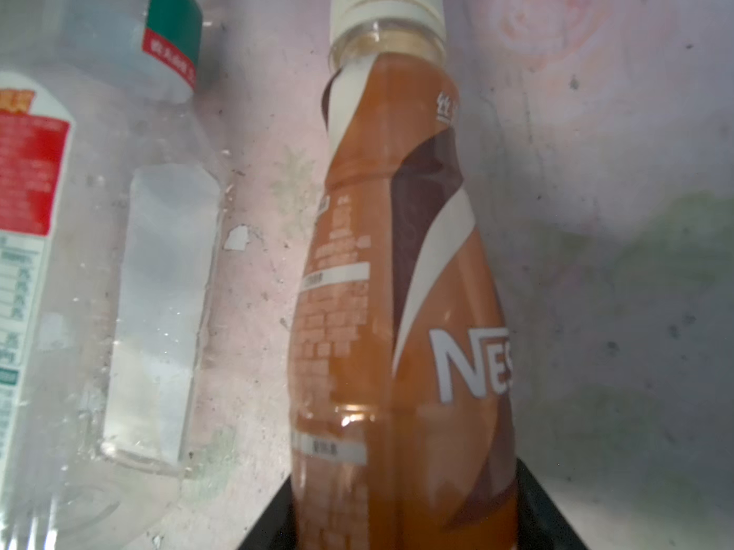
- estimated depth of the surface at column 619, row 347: 11 centimeters
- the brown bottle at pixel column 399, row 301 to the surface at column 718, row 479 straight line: 13 centimeters
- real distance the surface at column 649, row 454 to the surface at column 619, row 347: 3 centimeters
